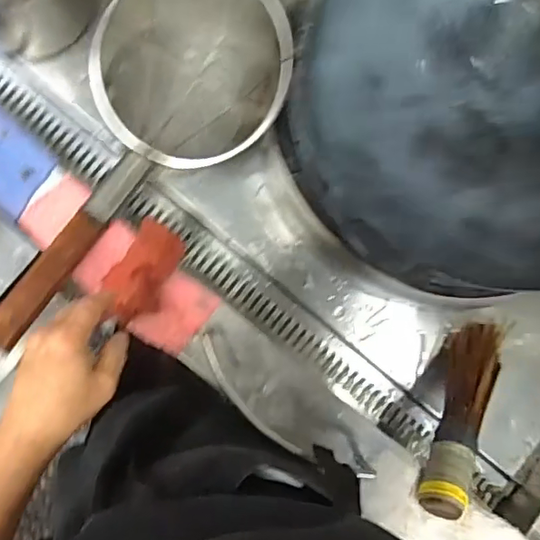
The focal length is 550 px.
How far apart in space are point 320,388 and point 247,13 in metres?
0.466

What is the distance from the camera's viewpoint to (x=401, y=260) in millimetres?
573

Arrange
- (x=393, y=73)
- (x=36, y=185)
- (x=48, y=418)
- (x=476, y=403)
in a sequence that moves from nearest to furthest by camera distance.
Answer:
1. (x=48, y=418)
2. (x=393, y=73)
3. (x=36, y=185)
4. (x=476, y=403)

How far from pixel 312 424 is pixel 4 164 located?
0.467 metres

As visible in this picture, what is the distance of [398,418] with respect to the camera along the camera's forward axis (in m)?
0.751

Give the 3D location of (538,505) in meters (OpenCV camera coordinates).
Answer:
(0.339, 0.300, 0.731)

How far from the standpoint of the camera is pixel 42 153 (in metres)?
0.640

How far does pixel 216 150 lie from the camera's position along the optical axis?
686 mm

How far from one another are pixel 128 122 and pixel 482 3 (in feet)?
1.382

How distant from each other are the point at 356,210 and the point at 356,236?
0.027m

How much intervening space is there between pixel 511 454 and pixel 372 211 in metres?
0.449

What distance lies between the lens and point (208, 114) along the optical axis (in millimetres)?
700

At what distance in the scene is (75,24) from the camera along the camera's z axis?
0.717m

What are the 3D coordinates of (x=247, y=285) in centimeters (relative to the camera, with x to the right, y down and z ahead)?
(-3.2, 2.1, 73.9)

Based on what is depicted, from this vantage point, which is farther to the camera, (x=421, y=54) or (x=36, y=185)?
(x=36, y=185)

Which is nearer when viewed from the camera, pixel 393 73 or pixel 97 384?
pixel 97 384

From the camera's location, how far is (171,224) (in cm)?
71.8

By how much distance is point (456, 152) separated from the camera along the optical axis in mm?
642

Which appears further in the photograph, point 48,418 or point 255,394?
point 255,394

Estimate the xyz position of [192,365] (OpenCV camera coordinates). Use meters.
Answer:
(-0.090, 0.111, 0.631)

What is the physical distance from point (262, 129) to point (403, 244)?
22.3cm

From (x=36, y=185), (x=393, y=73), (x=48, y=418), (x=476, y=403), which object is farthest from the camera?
(x=476, y=403)

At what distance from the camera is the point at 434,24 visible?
1.775ft
